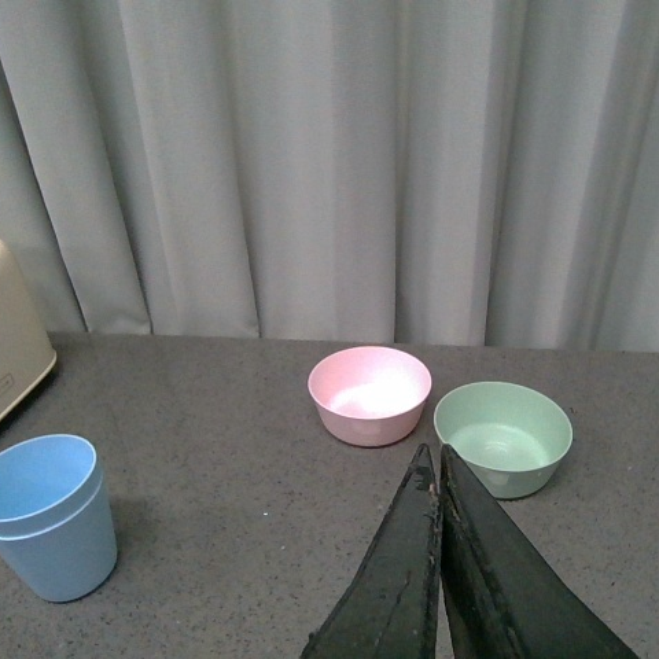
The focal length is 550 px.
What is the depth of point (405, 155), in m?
0.593
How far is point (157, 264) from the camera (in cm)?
66.6
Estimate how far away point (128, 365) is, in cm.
65.0
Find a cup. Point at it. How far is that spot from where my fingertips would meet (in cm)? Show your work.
Where the fingertips would meet: at (418, 458), depth ~ 10.0 cm
Cup: at (62, 545), depth ~ 35.0 cm
Ahead = object depth - fingertip depth = 35.0 - 10.0 = 25.0 cm
Right of the fingertips ~ -21.0 cm
Down from the fingertips ~ 11.3 cm
Straight-line distance = sqrt(ahead**2 + right**2 + down**2) = sqrt(25.0**2 + (-21.0)**2 + 11.3**2) = 34.5 cm
